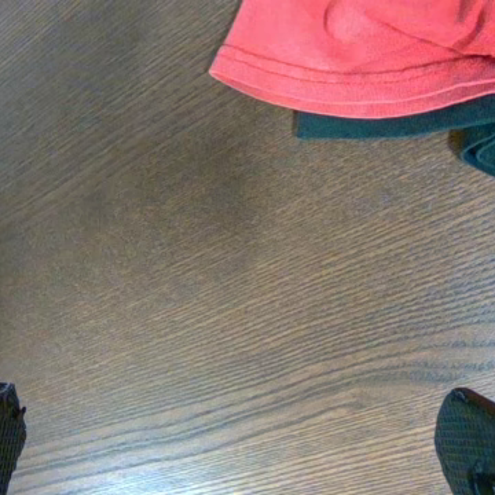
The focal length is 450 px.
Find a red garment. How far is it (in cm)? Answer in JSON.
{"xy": [308, 57], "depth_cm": 21.6}
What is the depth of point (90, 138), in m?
0.276
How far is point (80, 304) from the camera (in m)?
0.283
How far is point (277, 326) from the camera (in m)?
0.235
